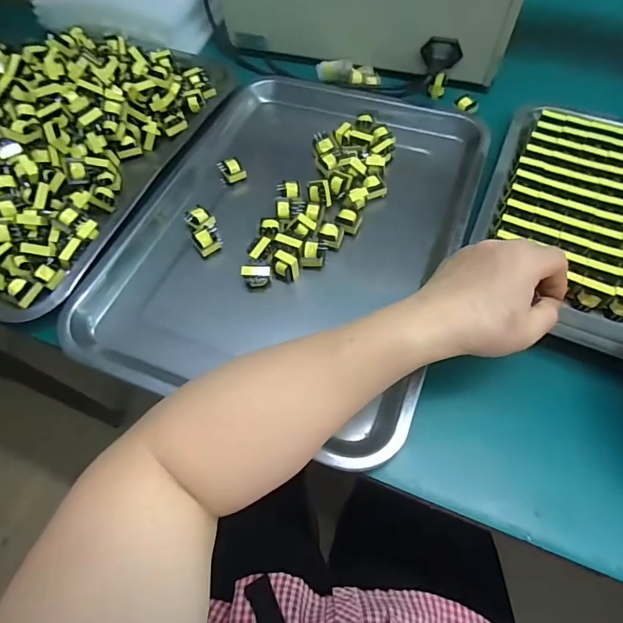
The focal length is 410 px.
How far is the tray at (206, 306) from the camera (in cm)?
39.5
